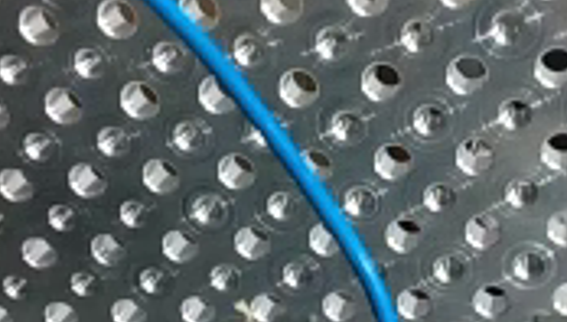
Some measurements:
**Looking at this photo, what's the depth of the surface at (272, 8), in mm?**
230 millimeters from the camera.

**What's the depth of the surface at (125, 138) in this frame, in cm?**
The depth is 25.4 centimeters.

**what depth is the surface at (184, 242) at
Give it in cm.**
That's 26.3 centimeters.

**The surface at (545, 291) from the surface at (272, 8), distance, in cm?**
It comes to 9.6 centimeters.

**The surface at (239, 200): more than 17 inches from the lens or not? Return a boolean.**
false

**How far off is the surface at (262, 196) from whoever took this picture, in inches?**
I'd estimate 9.8 inches.

